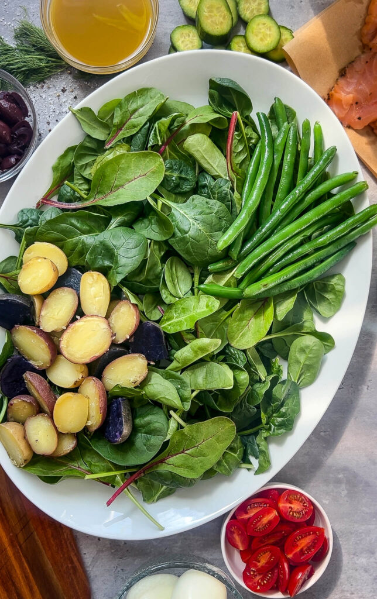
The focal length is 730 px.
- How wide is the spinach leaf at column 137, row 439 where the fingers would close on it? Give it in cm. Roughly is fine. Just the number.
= 4
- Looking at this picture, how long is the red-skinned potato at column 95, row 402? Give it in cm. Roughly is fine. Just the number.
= 4
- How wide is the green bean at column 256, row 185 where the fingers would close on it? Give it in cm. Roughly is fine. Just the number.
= 1
